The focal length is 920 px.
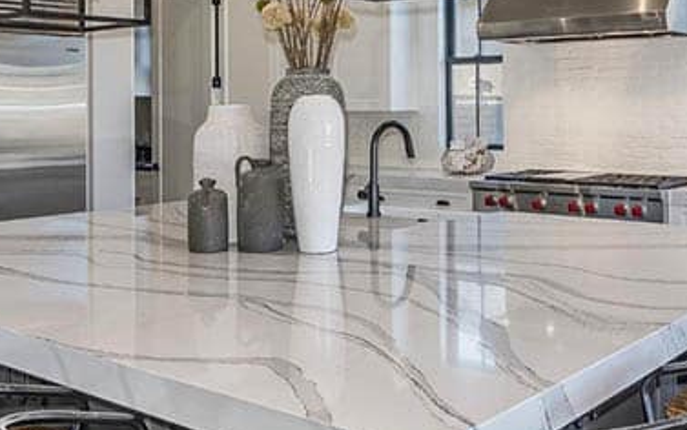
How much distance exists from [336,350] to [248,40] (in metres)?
5.62

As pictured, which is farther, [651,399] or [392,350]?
[651,399]

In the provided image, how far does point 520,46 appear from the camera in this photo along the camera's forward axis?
5.67m

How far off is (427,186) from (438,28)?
1.31 metres

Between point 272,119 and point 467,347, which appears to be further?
point 272,119

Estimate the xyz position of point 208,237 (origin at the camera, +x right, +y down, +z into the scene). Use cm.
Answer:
(-35, 5, 245)

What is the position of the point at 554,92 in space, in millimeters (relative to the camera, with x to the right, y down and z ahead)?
(1306, -758, 5526)

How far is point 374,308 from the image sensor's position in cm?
178

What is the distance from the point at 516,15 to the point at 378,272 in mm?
3243

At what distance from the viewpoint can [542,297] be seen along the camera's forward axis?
73.2 inches

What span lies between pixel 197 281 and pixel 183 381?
752mm

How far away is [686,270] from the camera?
2.13 meters

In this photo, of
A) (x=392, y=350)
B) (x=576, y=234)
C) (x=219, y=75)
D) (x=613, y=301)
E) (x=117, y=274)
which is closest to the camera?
(x=392, y=350)

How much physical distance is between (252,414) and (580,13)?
3938 millimetres

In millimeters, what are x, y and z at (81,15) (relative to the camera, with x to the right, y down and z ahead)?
(-858, -660, 3050)

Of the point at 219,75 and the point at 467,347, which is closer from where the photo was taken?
the point at 467,347

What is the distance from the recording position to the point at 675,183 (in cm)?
451

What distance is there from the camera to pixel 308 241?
240cm

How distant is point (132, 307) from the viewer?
1.85m

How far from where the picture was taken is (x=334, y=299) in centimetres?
187

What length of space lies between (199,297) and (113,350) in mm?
397

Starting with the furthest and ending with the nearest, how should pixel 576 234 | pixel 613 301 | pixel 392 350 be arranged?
pixel 576 234, pixel 613 301, pixel 392 350

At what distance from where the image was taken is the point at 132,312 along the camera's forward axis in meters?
1.80
